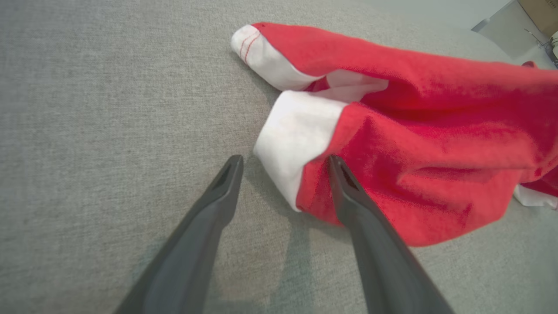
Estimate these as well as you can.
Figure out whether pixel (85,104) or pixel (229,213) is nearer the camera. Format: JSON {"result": "pixel (229,213)"}
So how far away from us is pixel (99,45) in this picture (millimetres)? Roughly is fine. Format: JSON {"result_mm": 131}
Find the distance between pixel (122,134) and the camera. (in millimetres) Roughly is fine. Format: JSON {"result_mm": 114}
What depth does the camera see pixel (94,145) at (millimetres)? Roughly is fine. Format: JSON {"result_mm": 108}
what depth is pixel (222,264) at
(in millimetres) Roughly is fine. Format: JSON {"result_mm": 106}
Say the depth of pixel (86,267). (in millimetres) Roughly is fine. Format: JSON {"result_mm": 89}
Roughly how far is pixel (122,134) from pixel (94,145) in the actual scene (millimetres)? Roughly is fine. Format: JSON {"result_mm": 14}
